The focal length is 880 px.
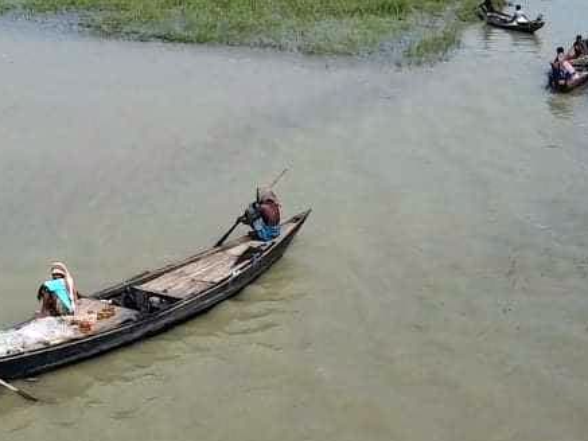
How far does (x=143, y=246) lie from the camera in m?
11.6

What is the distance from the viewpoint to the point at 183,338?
9553 millimetres

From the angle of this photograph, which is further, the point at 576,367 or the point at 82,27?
the point at 82,27

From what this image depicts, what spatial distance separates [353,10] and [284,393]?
20.6m

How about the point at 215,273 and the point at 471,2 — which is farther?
the point at 471,2

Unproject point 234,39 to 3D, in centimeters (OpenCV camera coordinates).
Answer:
(-163, -498, 2399)

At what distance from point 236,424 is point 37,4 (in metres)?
24.8

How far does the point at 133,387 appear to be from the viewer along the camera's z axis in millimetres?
8676

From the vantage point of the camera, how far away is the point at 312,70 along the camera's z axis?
21164 millimetres

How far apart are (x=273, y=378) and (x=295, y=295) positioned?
1846mm

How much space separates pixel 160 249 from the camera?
1157cm

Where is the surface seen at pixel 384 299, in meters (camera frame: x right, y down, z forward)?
(1.04, 0.91, 10.44)

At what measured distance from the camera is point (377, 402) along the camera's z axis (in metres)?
8.52

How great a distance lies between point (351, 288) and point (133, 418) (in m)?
3.46

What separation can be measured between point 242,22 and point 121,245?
1539cm

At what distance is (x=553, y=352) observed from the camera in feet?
30.6

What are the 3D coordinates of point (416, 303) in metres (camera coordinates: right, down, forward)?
(1.39, 0.94, 10.33)

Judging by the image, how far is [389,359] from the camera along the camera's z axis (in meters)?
9.22

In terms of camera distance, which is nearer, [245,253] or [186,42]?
[245,253]

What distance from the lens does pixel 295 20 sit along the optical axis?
26109mm

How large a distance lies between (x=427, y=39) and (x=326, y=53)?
3034 mm

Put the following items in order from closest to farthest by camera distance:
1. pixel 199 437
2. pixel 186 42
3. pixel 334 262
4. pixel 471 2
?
pixel 199 437, pixel 334 262, pixel 186 42, pixel 471 2

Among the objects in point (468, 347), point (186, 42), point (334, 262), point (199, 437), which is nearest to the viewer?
point (199, 437)
